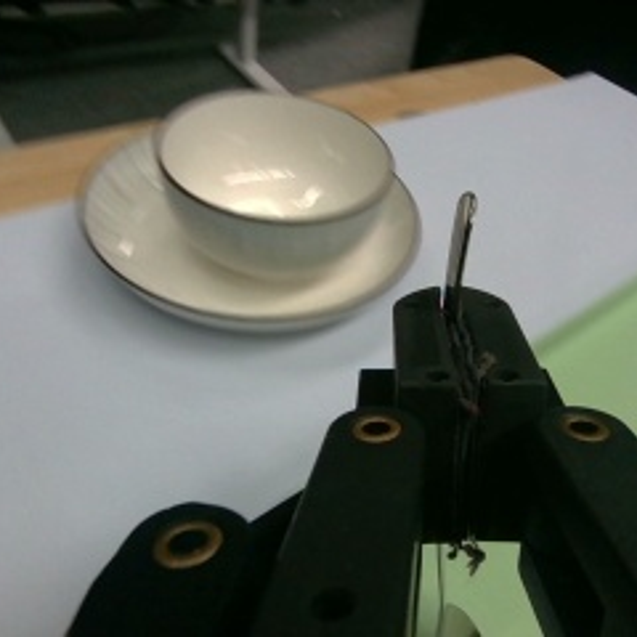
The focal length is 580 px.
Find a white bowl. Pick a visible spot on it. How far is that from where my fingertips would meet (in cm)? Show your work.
Where the fingertips would meet: pixel (442, 357), depth ~ 11.4 cm
White bowl: pixel (277, 165), depth ~ 32.7 cm
Forward = object depth - fingertip depth = 32.7 - 11.4 = 21.3 cm
Right of the fingertips ~ -7.5 cm
Down from the fingertips ~ -9.4 cm
Total distance = sqrt(forward**2 + right**2 + down**2) = sqrt(21.3**2 + (-7.5)**2 + (-9.4)**2) = 24.5 cm
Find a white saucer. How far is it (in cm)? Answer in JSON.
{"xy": [195, 287], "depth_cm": 30.0}
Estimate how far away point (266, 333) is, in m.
0.297
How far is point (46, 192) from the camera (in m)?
0.367
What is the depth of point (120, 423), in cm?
24.7
